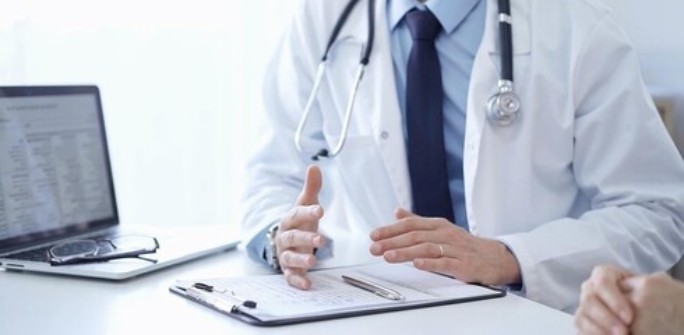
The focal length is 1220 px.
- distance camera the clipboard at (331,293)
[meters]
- Approximately 1.314 m.
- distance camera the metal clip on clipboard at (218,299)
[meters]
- Approximately 1.275 m.
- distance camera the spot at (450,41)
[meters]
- Approximately 1.726 m.
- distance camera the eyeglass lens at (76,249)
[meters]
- Approximately 1.511 m.
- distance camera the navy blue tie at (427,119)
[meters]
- Approximately 1.692 m.
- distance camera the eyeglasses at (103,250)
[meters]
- Approximately 1.502 m.
